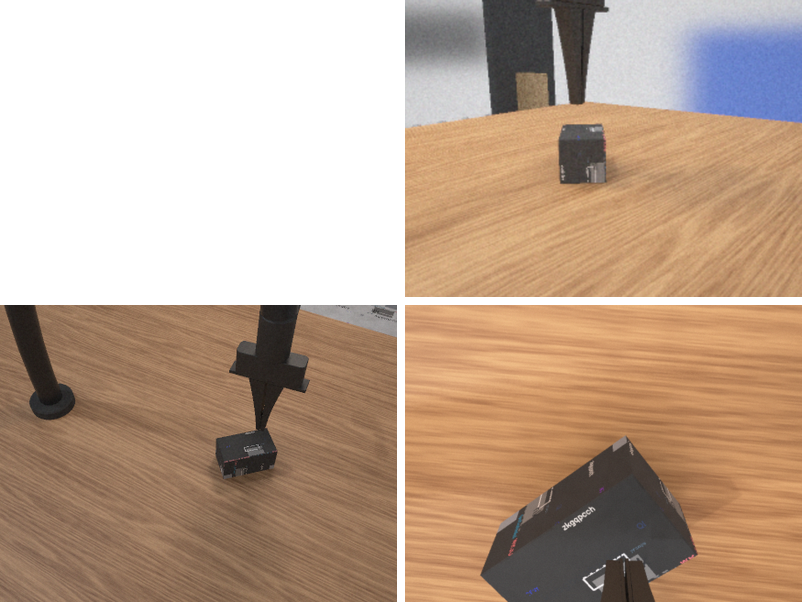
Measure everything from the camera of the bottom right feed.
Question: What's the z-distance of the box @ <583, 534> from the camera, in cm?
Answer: Around 20.8 cm.

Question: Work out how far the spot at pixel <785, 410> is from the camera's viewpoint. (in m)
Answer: It's roughly 0.243 m from the lens.

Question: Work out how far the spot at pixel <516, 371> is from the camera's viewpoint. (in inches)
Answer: I'd estimate 9.2 in.

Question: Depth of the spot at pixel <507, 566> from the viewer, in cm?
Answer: Around 21.5 cm.

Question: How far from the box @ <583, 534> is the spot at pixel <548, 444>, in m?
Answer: roughly 0.064 m

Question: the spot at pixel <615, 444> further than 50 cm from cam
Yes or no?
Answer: No

